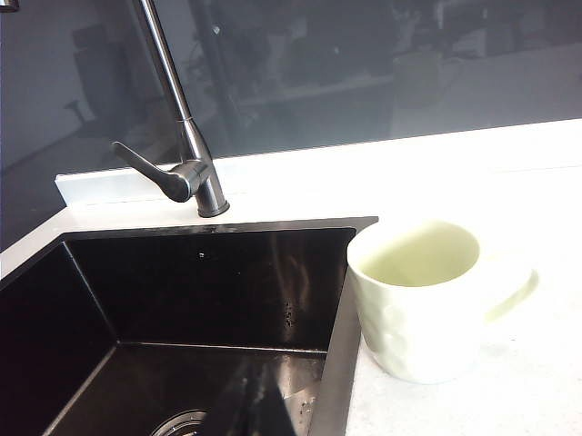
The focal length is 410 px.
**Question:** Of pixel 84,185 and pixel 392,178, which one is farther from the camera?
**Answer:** pixel 84,185

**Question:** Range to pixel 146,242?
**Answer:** about 22.5 inches

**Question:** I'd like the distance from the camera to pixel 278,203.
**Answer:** about 23.7 inches

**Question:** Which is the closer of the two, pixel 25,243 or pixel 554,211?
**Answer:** pixel 554,211

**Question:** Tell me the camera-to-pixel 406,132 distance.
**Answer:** about 22.7 inches

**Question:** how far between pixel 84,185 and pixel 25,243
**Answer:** about 5.4 inches

